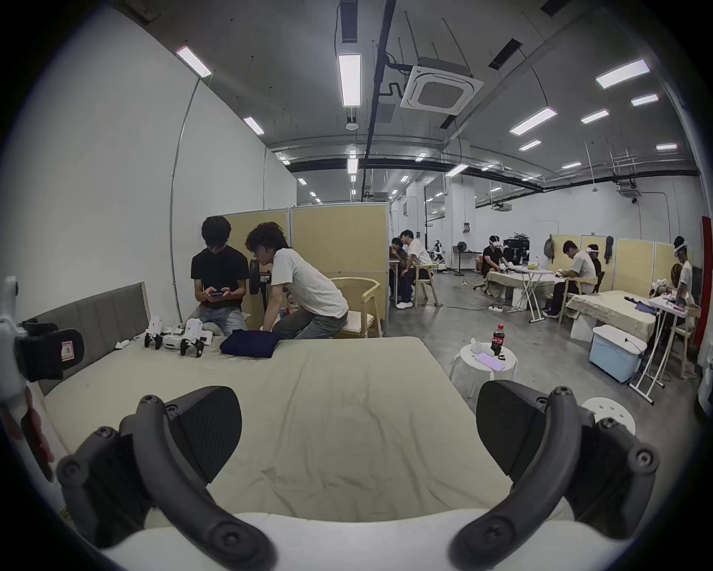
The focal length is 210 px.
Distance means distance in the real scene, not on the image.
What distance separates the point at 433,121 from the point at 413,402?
7936 millimetres

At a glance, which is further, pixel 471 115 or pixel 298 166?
pixel 298 166

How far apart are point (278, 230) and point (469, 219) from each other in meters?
7.537

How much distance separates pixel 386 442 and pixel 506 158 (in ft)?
31.997

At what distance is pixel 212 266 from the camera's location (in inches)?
51.58

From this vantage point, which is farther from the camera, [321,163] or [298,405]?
[321,163]

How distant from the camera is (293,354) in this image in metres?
1.001

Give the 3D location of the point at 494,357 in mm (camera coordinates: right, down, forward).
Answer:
(682, 356, 868)

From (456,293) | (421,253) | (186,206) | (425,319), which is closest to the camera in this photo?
(186,206)

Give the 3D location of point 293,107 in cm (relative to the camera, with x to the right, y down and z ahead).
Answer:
(-183.9, -516.4, 454.1)

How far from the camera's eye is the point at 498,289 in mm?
3578

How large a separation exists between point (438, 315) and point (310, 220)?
2170 mm

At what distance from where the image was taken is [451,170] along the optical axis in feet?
19.023

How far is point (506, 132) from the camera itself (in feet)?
15.016

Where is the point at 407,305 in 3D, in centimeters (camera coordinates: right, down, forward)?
(80.3, 30.2, 327.9)

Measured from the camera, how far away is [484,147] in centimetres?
592.3

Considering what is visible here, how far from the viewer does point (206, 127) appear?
159.4 cm

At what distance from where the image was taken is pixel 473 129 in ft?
16.459

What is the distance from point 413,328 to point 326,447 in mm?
2224

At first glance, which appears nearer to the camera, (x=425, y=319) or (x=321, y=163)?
(x=425, y=319)

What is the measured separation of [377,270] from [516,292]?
2.685m

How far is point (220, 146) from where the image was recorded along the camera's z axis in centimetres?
197.3

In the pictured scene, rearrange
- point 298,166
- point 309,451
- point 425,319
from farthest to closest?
point 298,166, point 425,319, point 309,451
